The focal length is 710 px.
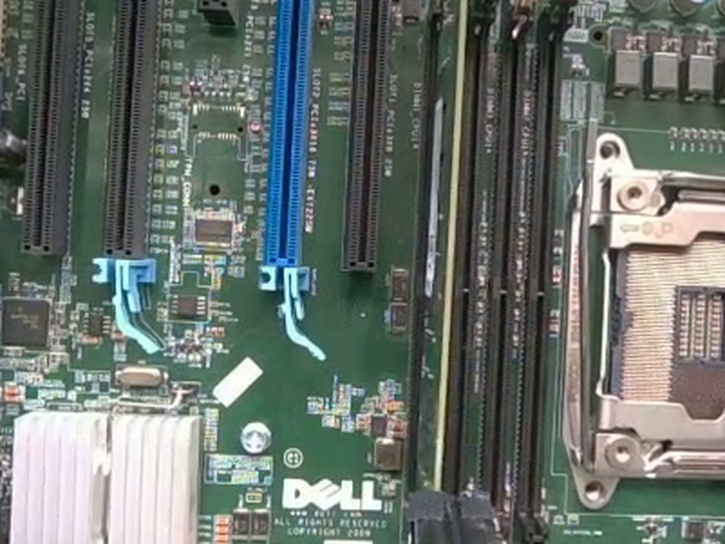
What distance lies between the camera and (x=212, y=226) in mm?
192

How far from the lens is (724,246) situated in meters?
0.191

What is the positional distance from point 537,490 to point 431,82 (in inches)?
4.49

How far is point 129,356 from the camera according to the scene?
0.193 m

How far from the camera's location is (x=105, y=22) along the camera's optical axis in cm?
19.2

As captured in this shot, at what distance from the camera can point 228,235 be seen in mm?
192

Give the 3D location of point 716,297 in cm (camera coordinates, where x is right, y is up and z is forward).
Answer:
(9.9, -0.7, 19.2)

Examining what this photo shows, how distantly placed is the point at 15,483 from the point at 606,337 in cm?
15.6

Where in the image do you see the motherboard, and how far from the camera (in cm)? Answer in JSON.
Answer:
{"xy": [281, 420], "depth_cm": 19.3}

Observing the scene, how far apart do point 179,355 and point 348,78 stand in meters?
0.087

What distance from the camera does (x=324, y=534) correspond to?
19.3cm

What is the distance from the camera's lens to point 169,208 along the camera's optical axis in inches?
7.59

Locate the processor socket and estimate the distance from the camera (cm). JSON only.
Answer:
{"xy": [709, 306], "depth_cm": 19.2}

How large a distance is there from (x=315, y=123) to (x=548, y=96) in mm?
64

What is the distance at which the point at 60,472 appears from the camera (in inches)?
7.16

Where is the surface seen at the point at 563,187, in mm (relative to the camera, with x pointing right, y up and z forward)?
(55, 23, 193)
